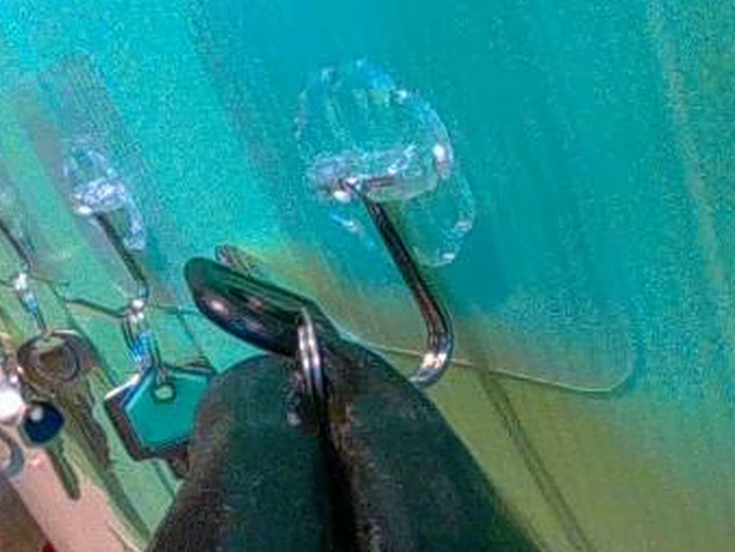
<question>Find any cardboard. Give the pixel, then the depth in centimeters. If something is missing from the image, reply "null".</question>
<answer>null</answer>
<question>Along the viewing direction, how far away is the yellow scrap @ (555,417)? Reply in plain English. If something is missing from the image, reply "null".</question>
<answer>null</answer>
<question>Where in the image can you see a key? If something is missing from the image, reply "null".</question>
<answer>(242,307)</answer>
